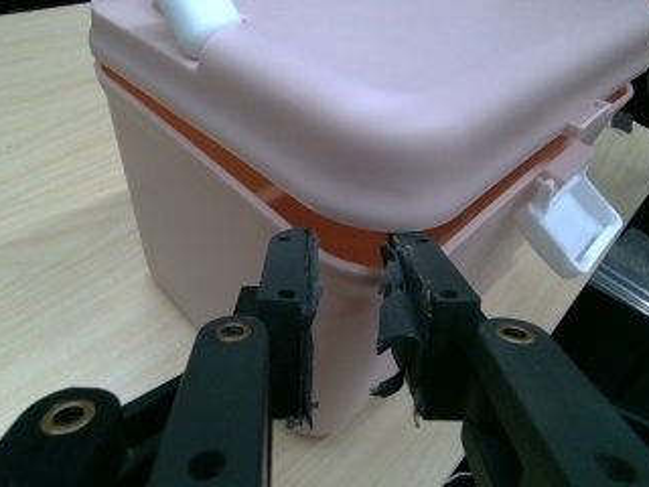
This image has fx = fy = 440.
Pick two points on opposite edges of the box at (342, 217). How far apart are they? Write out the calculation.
Real size ≈ 21.1 cm
Opposite edges: (136, 217), (615, 217)
Apparent size = 615 − 136 = 479 px
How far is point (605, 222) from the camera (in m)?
0.177
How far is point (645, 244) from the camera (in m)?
1.346
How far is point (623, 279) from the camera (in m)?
1.241
